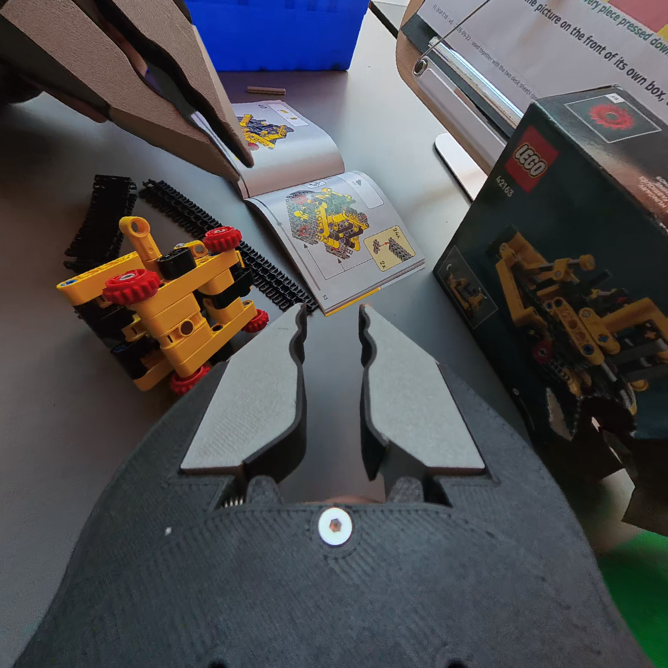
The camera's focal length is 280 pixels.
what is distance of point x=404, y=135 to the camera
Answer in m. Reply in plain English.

I'd say 0.314 m.

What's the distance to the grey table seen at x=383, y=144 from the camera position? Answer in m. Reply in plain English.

I'd say 0.297 m.

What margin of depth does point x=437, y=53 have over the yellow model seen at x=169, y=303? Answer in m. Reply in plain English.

Around 0.113 m deeper.

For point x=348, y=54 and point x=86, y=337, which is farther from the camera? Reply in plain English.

It's point x=348, y=54.

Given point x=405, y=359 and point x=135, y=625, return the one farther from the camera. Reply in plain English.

point x=405, y=359

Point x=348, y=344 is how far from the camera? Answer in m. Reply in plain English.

It's about 0.185 m away.

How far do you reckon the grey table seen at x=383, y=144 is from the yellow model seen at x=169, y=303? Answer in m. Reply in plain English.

Somewhere around 0.289 m.

